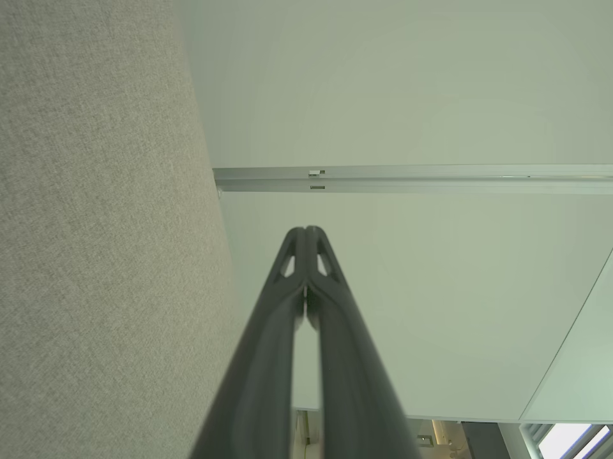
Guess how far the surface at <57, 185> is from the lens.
158 mm.
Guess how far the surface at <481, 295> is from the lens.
842 mm.
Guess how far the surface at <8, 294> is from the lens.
134 mm.
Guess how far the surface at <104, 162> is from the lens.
193 mm.
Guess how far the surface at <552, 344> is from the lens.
915 mm.
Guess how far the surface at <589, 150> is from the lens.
636 mm.
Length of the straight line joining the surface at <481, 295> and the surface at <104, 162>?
908 mm.
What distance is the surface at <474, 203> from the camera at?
716 mm.
